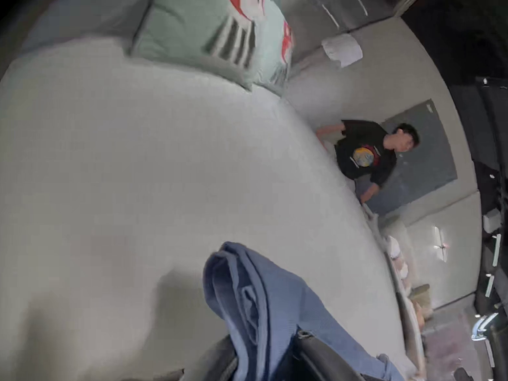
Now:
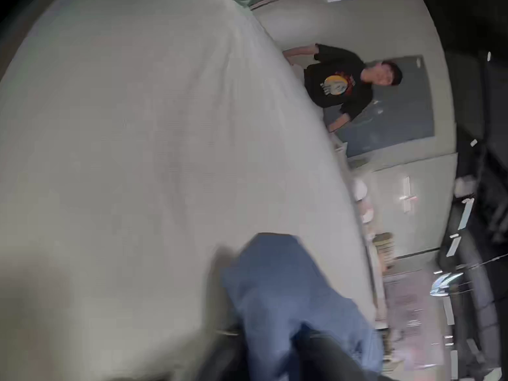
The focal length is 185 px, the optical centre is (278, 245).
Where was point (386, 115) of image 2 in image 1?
[410, 170]
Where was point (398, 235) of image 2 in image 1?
[434, 285]
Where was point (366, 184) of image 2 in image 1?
[399, 241]
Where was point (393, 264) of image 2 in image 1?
[431, 316]
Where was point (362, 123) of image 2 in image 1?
[389, 182]
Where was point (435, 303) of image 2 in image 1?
[475, 348]
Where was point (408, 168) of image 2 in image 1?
[437, 217]
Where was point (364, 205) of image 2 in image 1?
[399, 261]
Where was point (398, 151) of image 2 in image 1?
[426, 203]
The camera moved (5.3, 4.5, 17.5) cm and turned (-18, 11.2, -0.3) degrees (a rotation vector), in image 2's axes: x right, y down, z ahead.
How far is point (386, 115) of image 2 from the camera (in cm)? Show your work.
In image 1: (410, 170)
Lens distortion: too large to triangulate
Estimated depth ≈ 203.5 cm
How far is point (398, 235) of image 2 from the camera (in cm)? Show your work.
In image 1: (434, 285)
Lens distortion: too large to triangulate
Estimated depth ≈ 425.6 cm
